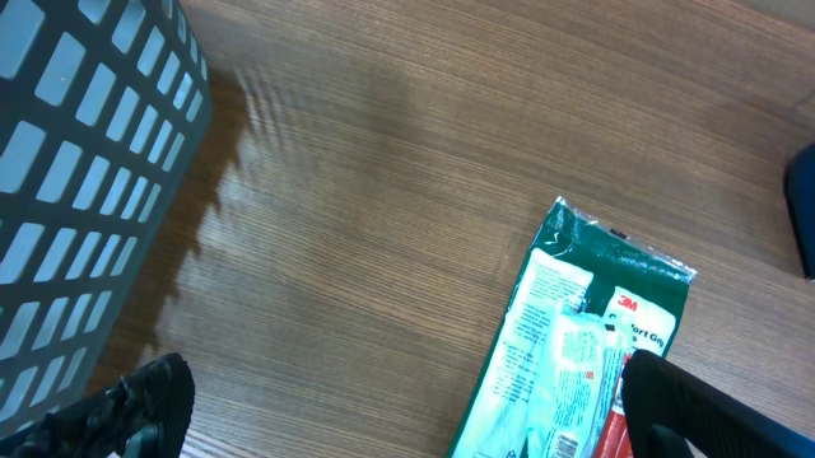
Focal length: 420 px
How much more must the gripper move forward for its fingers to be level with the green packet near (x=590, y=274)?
Close to 8.1 in.
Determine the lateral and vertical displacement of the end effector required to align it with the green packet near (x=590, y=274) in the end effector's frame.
Go 5.6 in to the right and 4.0 in down.
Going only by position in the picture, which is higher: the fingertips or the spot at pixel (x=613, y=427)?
In the picture, the fingertips appear higher than the spot at pixel (x=613, y=427).
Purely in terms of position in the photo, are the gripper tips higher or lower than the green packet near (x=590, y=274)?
In the photo, the gripper tips appear lower than the green packet near (x=590, y=274).
